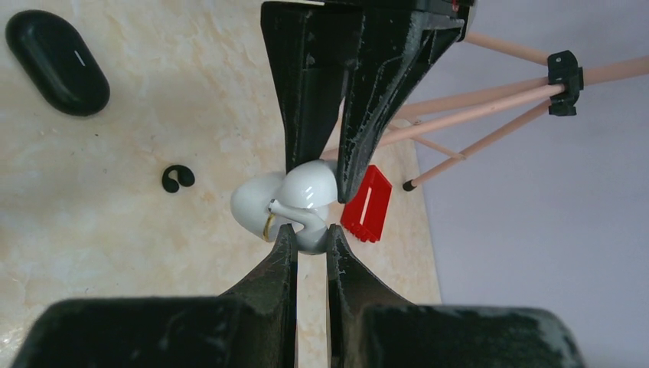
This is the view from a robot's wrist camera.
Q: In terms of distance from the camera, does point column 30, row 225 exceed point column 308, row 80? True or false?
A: True
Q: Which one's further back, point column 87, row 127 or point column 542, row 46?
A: Point column 542, row 46
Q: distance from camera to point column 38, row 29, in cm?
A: About 20 centimeters
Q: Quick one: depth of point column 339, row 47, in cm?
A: About 15 centimeters
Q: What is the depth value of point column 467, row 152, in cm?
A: About 51 centimeters
